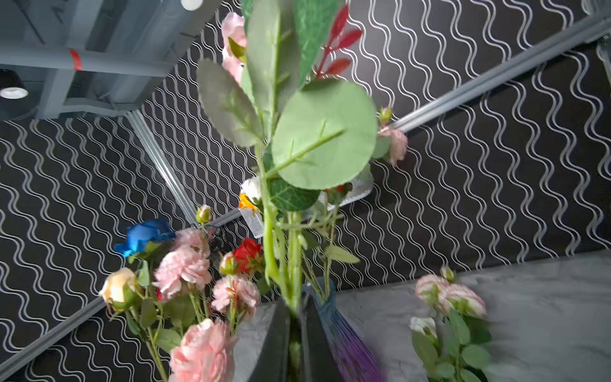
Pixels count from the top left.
Q: Which one's further back, the surface at <443, 97> or the surface at <127, 335>?
A: the surface at <127, 335>
Q: what is distance of the surface at <481, 294> to the camera
A: approximately 19.2 inches
Q: From this vantage point, how far off is the surface at <505, 291>?
A: approximately 18.2 inches
